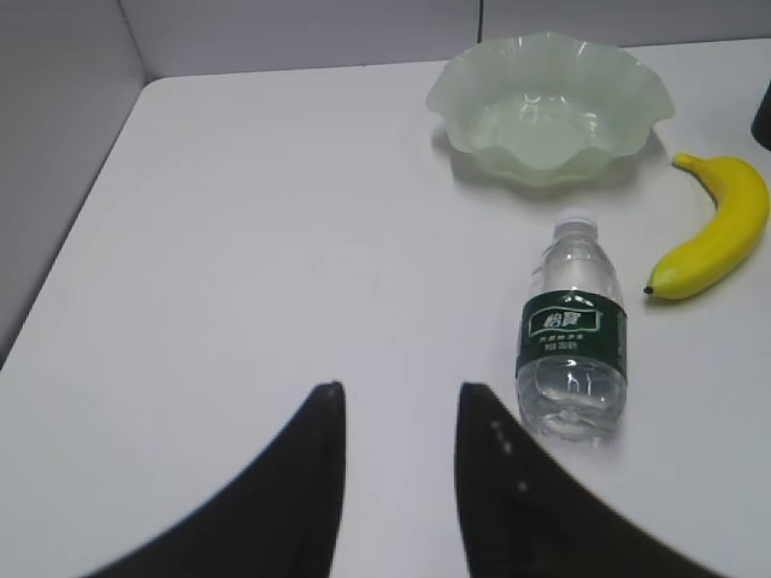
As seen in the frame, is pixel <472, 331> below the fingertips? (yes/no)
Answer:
No.
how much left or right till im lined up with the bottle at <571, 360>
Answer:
10.6 cm right or so.
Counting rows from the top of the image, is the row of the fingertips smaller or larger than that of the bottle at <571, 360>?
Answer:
The row number is larger for the fingertips.
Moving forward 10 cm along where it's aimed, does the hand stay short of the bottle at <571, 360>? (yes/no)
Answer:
Yes.
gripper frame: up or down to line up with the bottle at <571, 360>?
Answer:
Move down.
